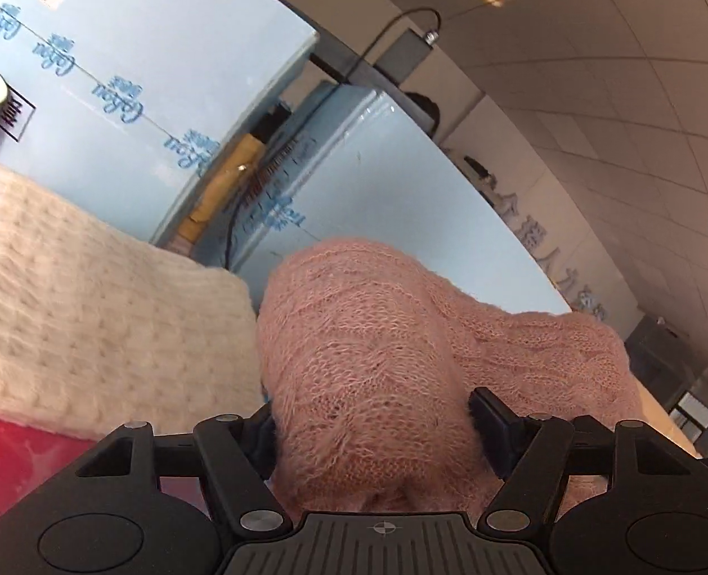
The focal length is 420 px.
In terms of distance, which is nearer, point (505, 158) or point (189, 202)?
point (189, 202)

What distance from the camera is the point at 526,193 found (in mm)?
4514

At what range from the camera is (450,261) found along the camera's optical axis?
0.460 meters

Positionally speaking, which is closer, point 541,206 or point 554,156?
point 554,156

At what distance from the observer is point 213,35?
28.5 centimetres

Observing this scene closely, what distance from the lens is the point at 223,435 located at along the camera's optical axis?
93 millimetres

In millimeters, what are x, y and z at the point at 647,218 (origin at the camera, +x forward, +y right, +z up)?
(3376, 2874, 710)

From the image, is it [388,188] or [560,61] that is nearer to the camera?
[388,188]

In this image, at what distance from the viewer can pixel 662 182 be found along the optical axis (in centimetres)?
268.5

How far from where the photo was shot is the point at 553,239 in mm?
4819

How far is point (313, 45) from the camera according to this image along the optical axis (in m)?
0.312

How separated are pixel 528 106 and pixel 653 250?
2.142 metres

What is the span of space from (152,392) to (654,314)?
22.697 ft

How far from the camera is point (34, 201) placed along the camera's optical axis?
22.3cm

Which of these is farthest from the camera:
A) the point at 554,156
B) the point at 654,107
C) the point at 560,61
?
the point at 554,156

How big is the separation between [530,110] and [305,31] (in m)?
4.072

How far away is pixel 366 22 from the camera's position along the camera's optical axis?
11.491 feet

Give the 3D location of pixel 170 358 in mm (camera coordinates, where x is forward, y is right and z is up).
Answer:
(240, -113, -43)

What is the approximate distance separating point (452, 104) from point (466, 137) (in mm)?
385

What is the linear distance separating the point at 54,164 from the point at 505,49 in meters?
3.611

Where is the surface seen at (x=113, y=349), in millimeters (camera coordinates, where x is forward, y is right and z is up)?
(214, -140, -35)

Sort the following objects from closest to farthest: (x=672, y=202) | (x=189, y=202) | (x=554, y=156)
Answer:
(x=189, y=202)
(x=672, y=202)
(x=554, y=156)

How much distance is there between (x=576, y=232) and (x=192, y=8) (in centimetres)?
548.5
